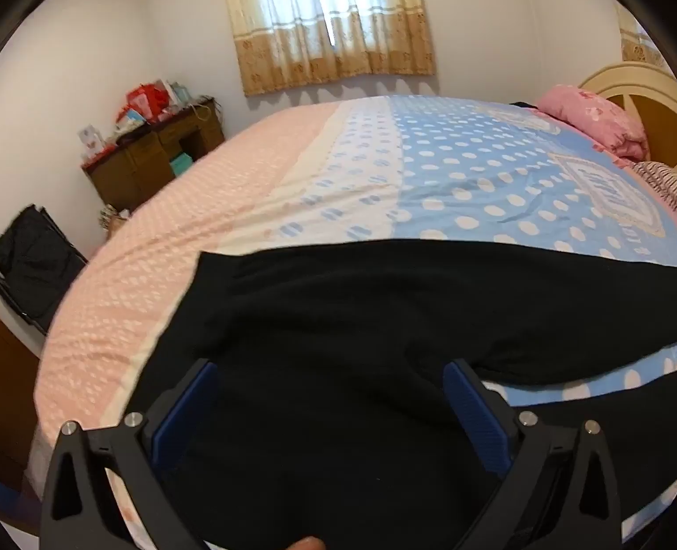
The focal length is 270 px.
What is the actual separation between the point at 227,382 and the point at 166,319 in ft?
0.40

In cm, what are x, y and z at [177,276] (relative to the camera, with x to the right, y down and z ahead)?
(-19.9, 0.1, 29.3)

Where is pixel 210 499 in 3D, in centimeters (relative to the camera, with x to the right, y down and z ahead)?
(-8.3, 14.6, 11.5)

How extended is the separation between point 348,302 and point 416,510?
16.7 centimetres

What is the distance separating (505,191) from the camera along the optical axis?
0.35 m

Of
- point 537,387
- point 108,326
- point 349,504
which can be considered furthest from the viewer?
point 108,326

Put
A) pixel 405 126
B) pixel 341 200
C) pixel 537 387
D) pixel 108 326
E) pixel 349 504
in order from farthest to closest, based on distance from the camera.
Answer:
pixel 405 126, pixel 341 200, pixel 108 326, pixel 537 387, pixel 349 504

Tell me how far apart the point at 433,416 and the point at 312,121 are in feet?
3.11

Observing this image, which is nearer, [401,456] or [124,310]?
[401,456]

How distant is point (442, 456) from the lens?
12.8 cm

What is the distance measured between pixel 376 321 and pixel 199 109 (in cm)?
235.2

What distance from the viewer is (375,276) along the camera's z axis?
24.2 centimetres

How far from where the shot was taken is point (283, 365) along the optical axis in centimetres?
18.9

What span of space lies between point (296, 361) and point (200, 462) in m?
0.11

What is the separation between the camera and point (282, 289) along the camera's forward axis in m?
0.23

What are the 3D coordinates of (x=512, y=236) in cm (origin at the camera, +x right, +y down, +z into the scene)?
(20.9, -4.8, 27.4)

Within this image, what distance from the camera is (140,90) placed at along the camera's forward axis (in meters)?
1.32

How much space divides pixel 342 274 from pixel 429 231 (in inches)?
4.90

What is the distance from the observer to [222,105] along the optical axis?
6.284 ft

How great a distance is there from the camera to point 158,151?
138.7cm

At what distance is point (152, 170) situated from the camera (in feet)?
4.48

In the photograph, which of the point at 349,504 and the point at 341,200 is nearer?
the point at 349,504
